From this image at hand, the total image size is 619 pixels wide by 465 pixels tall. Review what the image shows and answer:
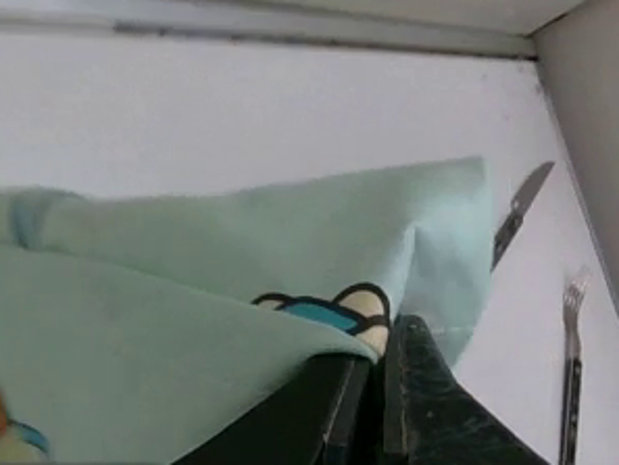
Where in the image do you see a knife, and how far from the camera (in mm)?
(513,211), 741 mm

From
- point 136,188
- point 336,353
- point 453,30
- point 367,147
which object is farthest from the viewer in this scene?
point 453,30

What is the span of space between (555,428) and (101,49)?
18.74 inches

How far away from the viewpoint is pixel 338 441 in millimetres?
88

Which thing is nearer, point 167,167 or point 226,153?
point 167,167

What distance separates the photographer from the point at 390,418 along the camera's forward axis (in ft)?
0.31

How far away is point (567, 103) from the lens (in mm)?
907

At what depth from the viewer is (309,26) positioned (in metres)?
0.62

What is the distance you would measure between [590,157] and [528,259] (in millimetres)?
227

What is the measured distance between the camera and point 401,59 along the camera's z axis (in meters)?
0.69

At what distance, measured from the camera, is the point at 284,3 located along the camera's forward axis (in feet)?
2.01

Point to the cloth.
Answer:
(134, 320)

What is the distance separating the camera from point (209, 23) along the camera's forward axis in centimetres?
54.9

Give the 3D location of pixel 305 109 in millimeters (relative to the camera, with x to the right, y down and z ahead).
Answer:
(-2, -87, 585)

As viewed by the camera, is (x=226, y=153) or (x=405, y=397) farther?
(x=226, y=153)

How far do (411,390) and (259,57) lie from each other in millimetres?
490

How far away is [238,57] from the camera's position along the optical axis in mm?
556

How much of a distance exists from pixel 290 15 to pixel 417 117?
14.1 centimetres

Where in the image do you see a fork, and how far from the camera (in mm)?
(570,376), 723 mm

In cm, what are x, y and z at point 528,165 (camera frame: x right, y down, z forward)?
(21.7, -6.6, 79.0)
